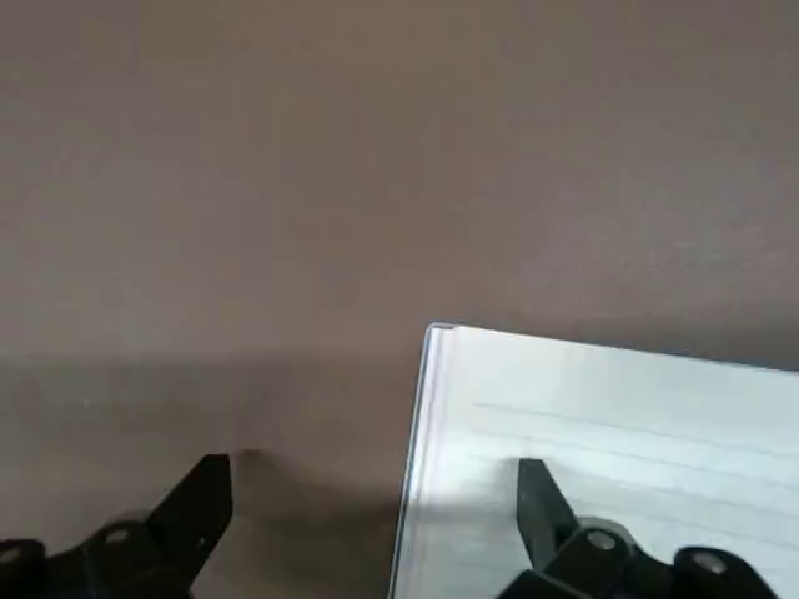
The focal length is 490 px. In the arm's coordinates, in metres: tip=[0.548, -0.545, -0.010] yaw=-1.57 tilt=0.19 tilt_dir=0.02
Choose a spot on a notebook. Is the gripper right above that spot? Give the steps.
Notebook: at (672, 448)
Where the gripper would land: (376, 463)
Error right in the image: about 0.088 m
Error up in the image: about 0.008 m
Image right, in the arm's axes = (cos(yaw), sin(yaw)) = (cos(-1.57), sin(-1.57)) = (0.001, -1.000)
Image up, in the arm's axes = (-sin(yaw), cos(yaw)) = (1.000, 0.001)
Move = error right * image right + error up * image up = 0.088 * (0.001, -1.000) + 0.008 * (1.000, 0.001) = (0.008, -0.088) m
Target = tip + move = (0.548, -0.545) + (0.008, -0.088) = (0.556, -0.633) m
Distance to move = sqrt(0.008^2 + (-0.088)^2) = 0.088 m
Lined up (within 0.02 m)? 0.088 >= 0.02, so no
